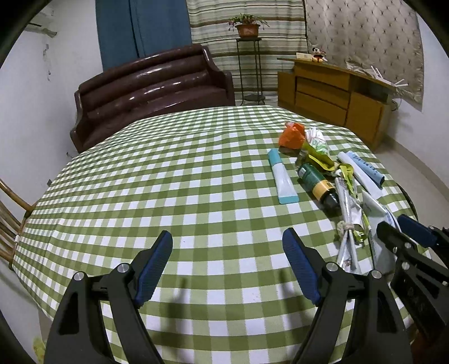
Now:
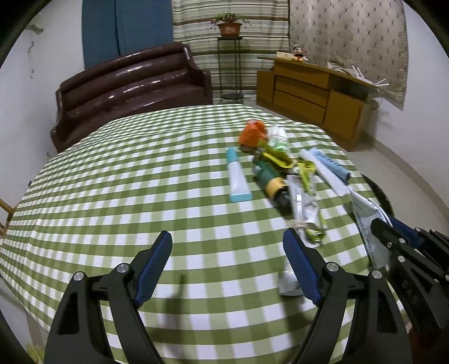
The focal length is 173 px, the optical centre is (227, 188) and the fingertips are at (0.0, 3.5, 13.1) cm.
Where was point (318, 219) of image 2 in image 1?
[362, 220]
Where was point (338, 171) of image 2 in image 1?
[373, 175]
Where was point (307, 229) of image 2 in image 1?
[354, 230]
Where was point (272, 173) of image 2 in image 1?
[318, 175]
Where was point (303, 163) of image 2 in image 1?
[344, 165]
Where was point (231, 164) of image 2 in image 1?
[276, 166]
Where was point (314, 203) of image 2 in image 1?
[357, 205]
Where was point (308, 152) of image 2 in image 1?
[346, 155]
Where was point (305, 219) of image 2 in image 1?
[351, 220]
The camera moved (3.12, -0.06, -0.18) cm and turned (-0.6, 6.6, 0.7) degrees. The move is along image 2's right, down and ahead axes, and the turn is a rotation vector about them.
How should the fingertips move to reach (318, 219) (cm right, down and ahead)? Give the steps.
Match in image 1: (362, 220)
Lens distortion: too large to triangulate
Estimated depth: about 14.5 cm
Right of the camera: about 8.6 cm
Down from the camera: about 2.9 cm
Offset = (right, down, depth) - fingertips = (8.6, 2.9, 14.5) - (0.0, 3.5, 13.1) = (8.6, -0.6, 1.4) cm
Between the fingers? no
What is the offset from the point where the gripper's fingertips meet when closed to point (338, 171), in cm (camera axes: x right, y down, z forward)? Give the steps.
Match in image 1: (373, 175)
Lens distortion: too large to triangulate
Estimated depth: about 19.3 cm
Right of the camera: about 14.7 cm
Down from the camera: about -2.2 cm
Offset = (right, down, depth) - fingertips = (14.7, -2.2, 19.3) - (0.0, 3.5, 13.1) = (14.7, -5.7, 6.2) cm
Between the fingers? no
